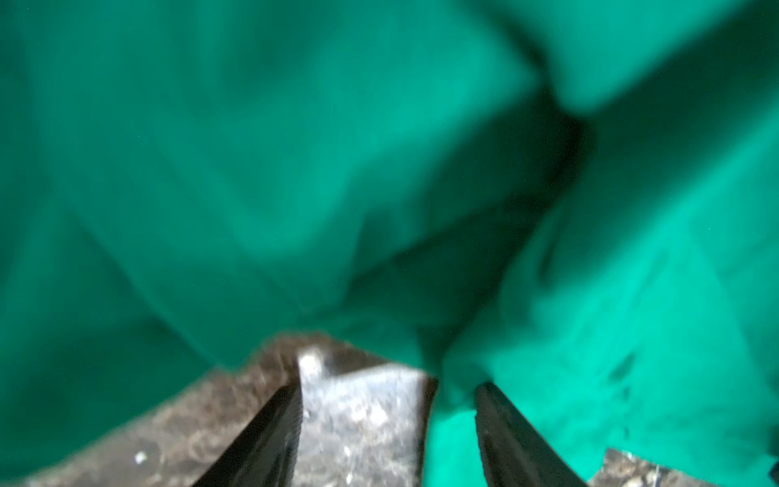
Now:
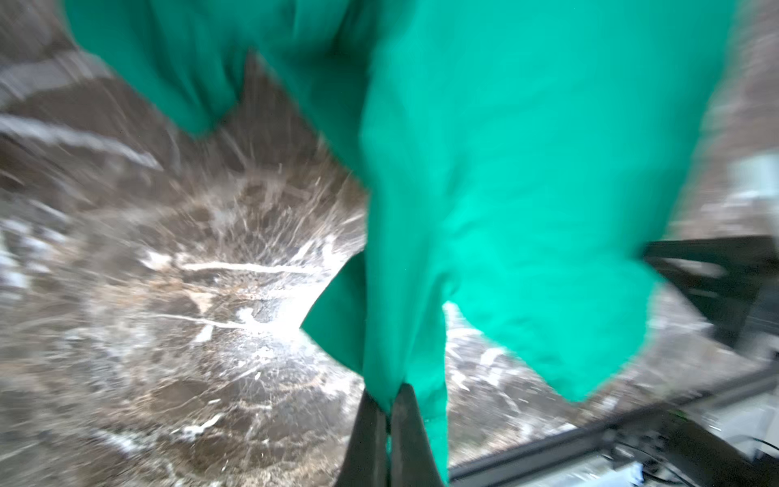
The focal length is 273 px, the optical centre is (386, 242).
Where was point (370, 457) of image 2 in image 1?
on the gripper
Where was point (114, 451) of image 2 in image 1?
out of view
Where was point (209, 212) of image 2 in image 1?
out of view
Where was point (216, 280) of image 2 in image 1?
out of view
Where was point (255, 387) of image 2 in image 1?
out of view
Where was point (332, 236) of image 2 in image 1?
out of view
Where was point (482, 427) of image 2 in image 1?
out of view
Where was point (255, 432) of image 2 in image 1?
out of view
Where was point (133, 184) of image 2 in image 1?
out of view
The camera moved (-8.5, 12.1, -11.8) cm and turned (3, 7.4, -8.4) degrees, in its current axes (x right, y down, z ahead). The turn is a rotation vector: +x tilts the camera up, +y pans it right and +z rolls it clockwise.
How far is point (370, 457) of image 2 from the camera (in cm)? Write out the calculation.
In image 1: it moves with the camera, so can't triangulate
Depth ≈ 6.3 cm
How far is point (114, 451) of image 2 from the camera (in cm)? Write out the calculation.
In image 1: out of view, so can't triangulate
Depth ≈ 19.2 cm
